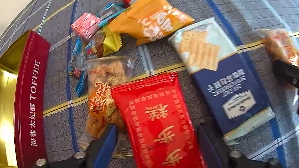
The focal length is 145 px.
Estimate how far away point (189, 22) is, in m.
0.138
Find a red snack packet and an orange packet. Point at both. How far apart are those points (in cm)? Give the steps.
Red snack packet: at (159, 130), depth ≈ 10.5 cm
Orange packet: at (152, 20), depth ≈ 12.1 cm
Difference across the image ≈ 9.4 cm
Depth difference = 12.1 − 10.5 = 1.6 cm
Straight-line distance = √(difference across the image² + depth difference²) = √(9.4² + 1.6²) = 9.5 cm
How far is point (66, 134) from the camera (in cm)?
14.1
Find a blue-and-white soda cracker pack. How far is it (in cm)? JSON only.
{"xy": [220, 74], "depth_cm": 11.7}
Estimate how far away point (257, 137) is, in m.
0.110
